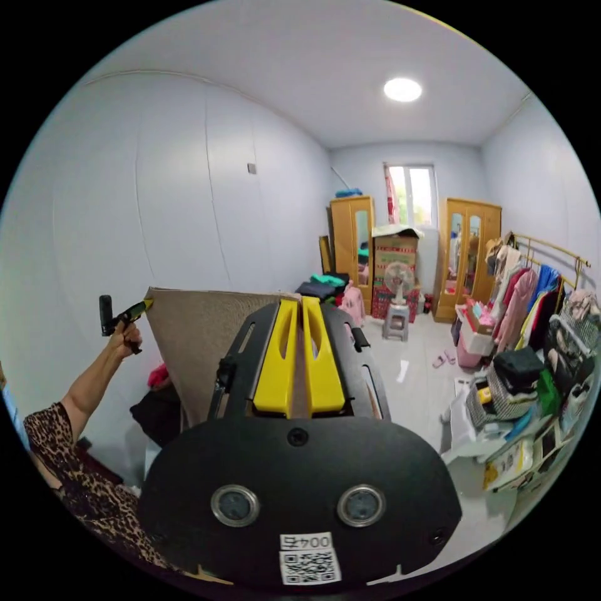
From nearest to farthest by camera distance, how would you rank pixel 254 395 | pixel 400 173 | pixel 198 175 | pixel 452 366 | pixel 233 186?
pixel 254 395, pixel 198 175, pixel 233 186, pixel 452 366, pixel 400 173

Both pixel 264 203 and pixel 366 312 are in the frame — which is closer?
pixel 264 203

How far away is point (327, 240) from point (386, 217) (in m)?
1.07

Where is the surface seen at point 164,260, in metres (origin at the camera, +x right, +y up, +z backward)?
(-0.794, 0.267, -0.807)

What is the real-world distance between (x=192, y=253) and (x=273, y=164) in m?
1.26

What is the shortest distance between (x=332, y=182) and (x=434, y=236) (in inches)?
77.99

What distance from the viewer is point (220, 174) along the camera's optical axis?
3.262 ft

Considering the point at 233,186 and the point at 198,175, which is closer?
the point at 198,175

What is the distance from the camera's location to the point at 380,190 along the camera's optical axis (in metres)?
2.30

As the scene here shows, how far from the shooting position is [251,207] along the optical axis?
131.8 cm

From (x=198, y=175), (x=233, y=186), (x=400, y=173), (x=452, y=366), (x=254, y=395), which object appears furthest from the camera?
(x=400, y=173)

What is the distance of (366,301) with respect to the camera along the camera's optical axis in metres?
2.66

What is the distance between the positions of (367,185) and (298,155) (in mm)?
1311

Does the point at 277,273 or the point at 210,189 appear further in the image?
the point at 277,273

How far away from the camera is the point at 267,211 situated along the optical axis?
58.48 inches

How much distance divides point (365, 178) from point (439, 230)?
58.01 inches

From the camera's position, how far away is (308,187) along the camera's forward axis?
2040mm

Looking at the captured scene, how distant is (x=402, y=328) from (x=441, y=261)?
1254 millimetres

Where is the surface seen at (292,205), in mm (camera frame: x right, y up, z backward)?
(-108, 1142, -1794)

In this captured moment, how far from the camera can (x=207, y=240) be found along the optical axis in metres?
1.04

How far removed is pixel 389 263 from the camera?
2178mm

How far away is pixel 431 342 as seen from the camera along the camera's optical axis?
6.574 ft

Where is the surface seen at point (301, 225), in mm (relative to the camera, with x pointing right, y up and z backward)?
(-1, 997, -2010)
